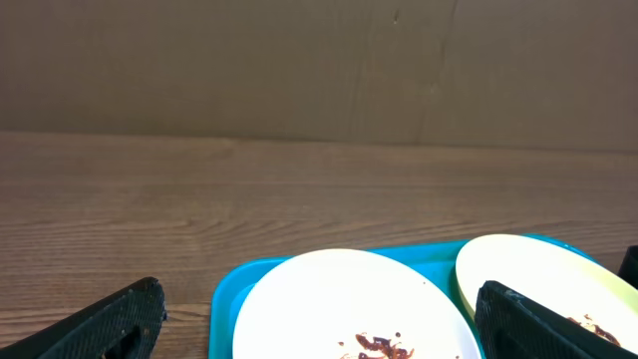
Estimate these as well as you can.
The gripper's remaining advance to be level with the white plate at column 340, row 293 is 6.0 inches.
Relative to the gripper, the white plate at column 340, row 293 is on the right.
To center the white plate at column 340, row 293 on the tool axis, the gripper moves 0.8 inches to the right and 6.1 inches down.
